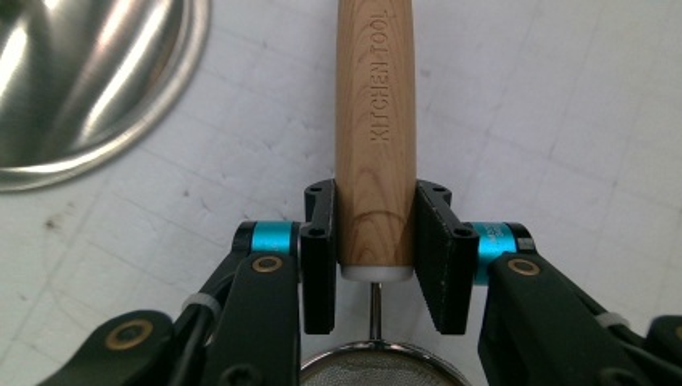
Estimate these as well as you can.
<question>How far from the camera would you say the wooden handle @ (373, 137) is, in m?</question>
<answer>0.086</answer>
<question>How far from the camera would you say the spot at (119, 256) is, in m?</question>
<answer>0.128</answer>
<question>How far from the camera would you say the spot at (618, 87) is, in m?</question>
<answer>0.134</answer>
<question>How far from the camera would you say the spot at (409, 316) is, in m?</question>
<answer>0.119</answer>
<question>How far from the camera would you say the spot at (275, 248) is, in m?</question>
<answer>0.075</answer>
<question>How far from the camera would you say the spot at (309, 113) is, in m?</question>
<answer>0.136</answer>
